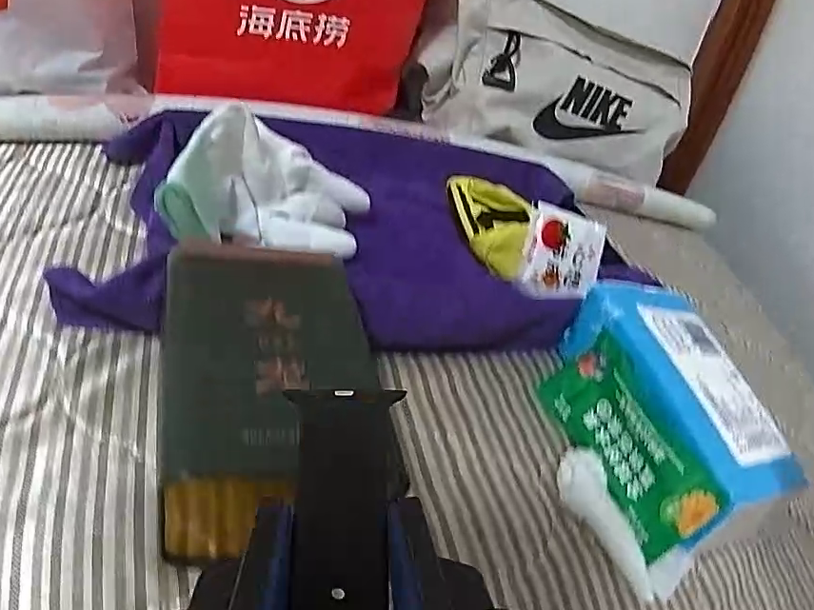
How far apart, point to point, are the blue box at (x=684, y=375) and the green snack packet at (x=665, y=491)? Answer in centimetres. Looks like 6.6 cm.
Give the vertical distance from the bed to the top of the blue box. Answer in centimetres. It reaches 6.2 cm.
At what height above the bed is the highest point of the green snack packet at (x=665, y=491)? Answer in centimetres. Its top is 4.7 cm up.
